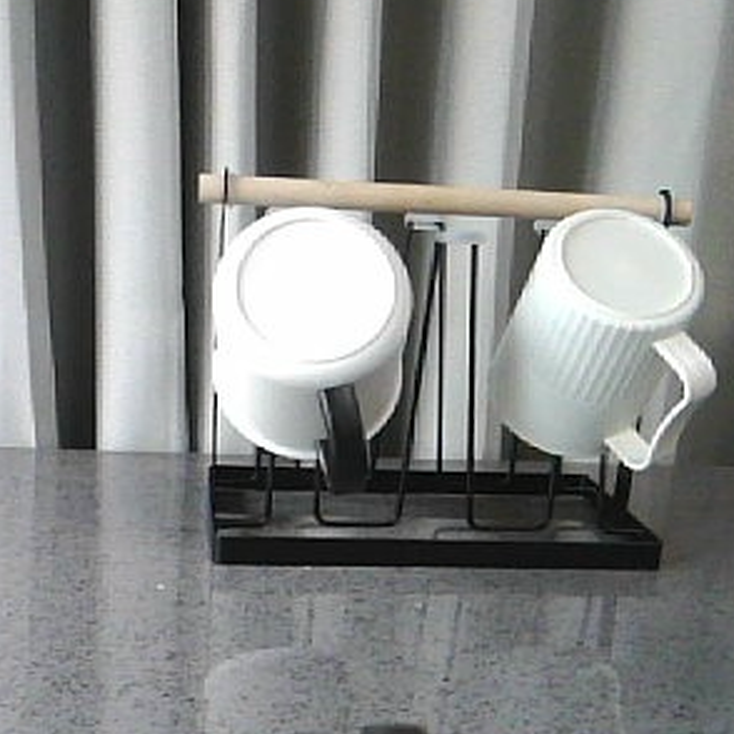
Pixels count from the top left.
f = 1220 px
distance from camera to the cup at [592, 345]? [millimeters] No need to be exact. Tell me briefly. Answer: Estimated at 555 millimetres.
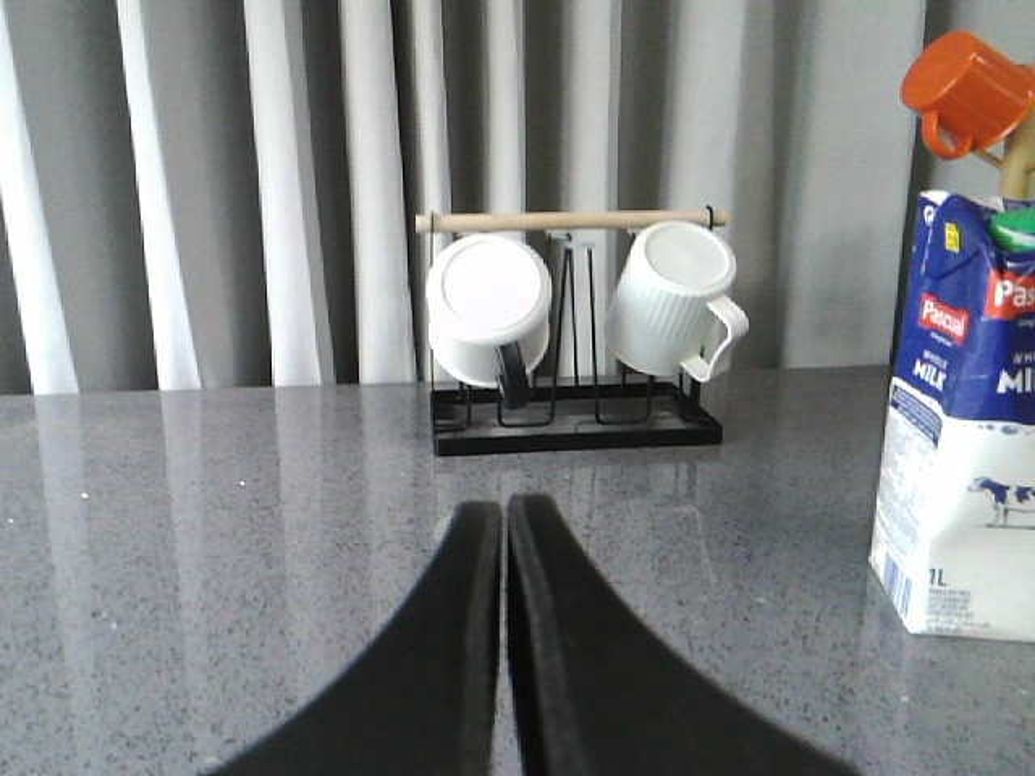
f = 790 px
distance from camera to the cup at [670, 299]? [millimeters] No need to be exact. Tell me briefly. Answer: Estimated at 561 millimetres.
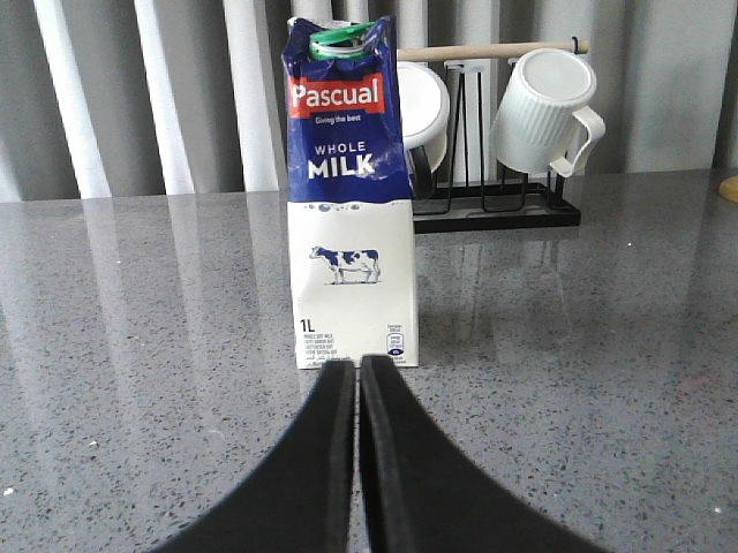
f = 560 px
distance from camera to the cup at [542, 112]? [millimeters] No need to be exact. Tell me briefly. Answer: Estimated at 518 millimetres.
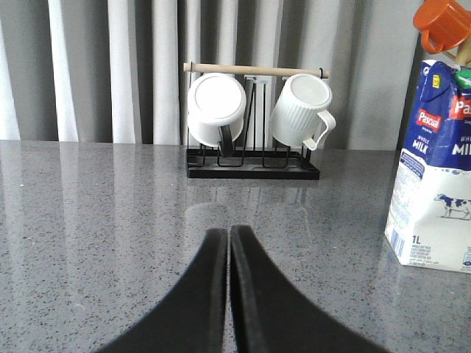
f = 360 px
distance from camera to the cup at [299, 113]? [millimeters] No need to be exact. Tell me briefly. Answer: Estimated at 555 millimetres.
